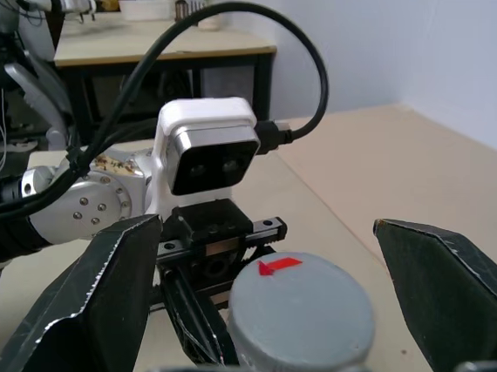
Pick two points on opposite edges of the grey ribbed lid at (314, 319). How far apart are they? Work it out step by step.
Real span: about 4.4 cm
Opposite edges: (229, 308), (373, 327)
Span in the image = sqrt((373 - 229)^2 + (327 - 308)^2) = 145 px
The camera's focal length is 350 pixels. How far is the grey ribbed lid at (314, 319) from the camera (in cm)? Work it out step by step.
Distance = focal length * real span / span in the image = 350 * 4.4 / 145 = 10.6 cm
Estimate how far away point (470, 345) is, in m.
0.066
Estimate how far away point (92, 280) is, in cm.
6.3
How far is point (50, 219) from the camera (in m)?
0.226
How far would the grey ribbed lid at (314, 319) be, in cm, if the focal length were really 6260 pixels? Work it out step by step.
Distance = focal length * real span / span in the image = 6260 * 4.4 / 145 = 190.0 cm
